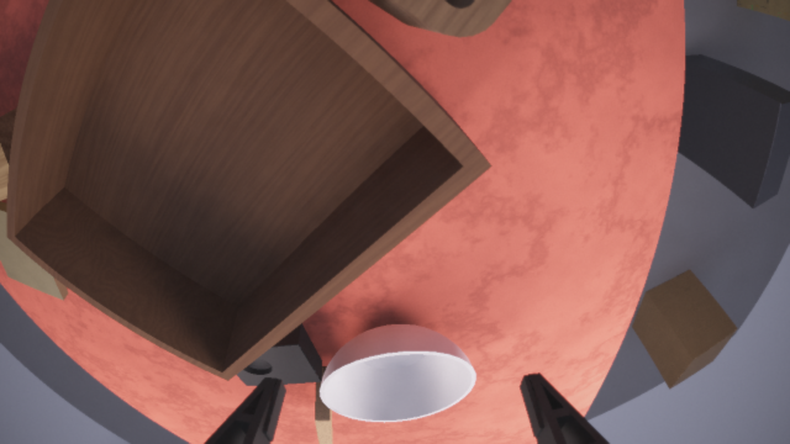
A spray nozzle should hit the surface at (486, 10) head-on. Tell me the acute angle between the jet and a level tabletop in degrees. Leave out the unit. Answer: 90
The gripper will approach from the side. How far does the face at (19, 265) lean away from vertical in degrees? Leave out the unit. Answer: 90
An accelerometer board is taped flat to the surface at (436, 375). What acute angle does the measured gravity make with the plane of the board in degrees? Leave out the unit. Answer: 36
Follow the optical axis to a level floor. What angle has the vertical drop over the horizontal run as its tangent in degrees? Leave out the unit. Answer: 55
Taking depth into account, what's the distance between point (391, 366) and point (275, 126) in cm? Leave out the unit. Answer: 21.5
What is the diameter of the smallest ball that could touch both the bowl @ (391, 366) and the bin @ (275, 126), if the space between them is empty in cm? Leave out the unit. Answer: 5.2
